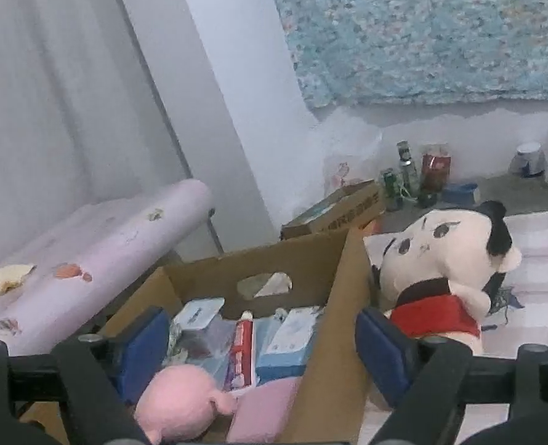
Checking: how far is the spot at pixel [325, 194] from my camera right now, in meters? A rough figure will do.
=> 1.79 meters
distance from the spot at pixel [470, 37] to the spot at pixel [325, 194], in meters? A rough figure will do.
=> 0.84 meters
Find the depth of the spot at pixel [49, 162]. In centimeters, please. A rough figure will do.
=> 128 centimeters
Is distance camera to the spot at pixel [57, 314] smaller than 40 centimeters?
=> no
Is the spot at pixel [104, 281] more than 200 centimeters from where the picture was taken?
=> no
